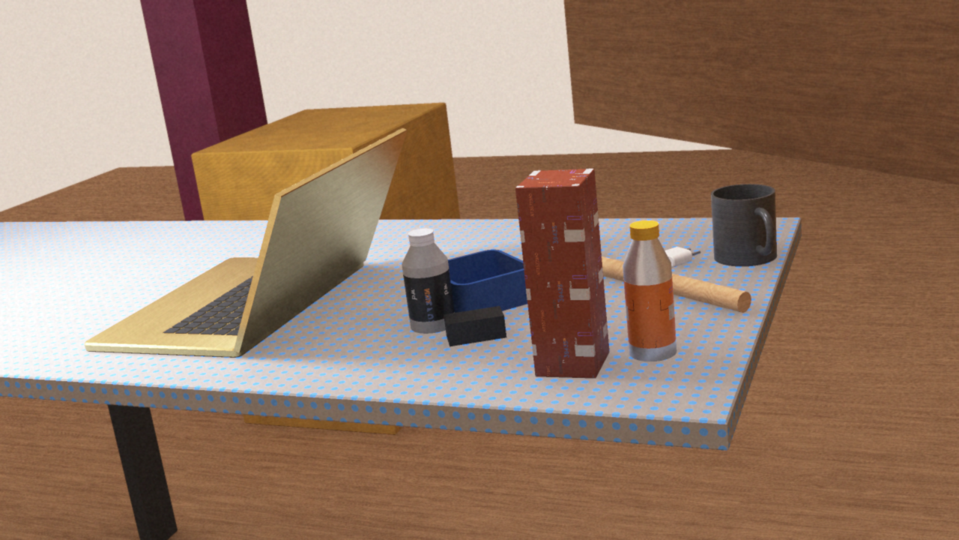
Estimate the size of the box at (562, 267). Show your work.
True size ≈ 21.5 cm
Opposite edges: (554, 170), (571, 377)
Size in the image = √((571 - 554)² + (377 - 170)²) = 208 px
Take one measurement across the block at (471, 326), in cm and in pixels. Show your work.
True size ≈ 6.7 cm
Opposite edges: (446, 330), (504, 321)
Size in the image = √((504 - 446)² + (330 - 321)²) = 59 px
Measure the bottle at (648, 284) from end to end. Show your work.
True size ≈ 15.0 cm
Opposite edges: (644, 220), (653, 361)
Size in the image = √((653 - 644)² + (361 - 220)²) = 141 px
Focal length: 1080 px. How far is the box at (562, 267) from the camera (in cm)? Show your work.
Distance = focal length · true size / size in the image = 1080 · 21.5 / 208 = 111.6 cm
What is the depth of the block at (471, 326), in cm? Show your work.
Distance = focal length · true size / size in the image = 1080 · 6.7 / 59 = 122.6 cm
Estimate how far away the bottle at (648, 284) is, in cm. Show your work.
Distance = focal length · true size / size in the image = 1080 · 15.0 / 141 = 114.9 cm
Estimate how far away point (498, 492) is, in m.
2.557
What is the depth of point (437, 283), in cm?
127.8
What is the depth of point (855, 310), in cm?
336.8
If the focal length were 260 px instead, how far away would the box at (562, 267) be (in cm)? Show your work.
Distance = focal length · true size / size in the image = 260 · 21.5 / 208 = 26.9 cm
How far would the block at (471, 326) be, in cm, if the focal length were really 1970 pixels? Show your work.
Distance = focal length · true size / size in the image = 1970 · 6.7 / 59 = 223.7 cm
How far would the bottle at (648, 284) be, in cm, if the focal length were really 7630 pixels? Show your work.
Distance = focal length · true size / size in the image = 7630 · 15.0 / 141 = 811.7 cm
